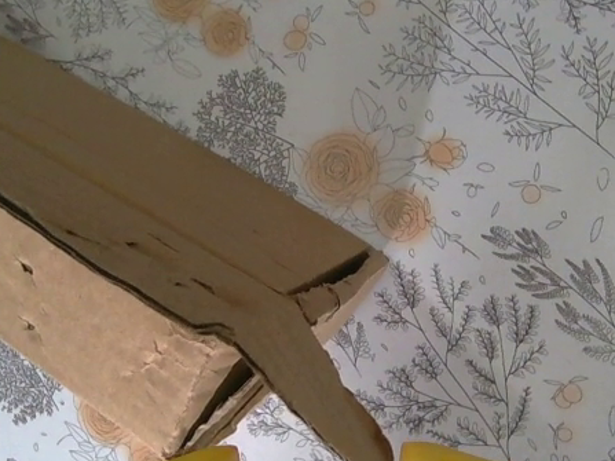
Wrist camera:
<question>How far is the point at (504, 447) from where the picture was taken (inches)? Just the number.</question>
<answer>10.1</answer>
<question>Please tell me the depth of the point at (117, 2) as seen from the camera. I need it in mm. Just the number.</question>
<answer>336</answer>
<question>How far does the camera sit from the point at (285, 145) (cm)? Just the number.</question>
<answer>30.1</answer>
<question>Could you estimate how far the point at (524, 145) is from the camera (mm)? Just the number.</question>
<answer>270</answer>
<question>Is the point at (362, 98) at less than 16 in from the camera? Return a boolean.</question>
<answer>true</answer>
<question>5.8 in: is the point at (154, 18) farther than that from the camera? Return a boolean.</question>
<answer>true</answer>
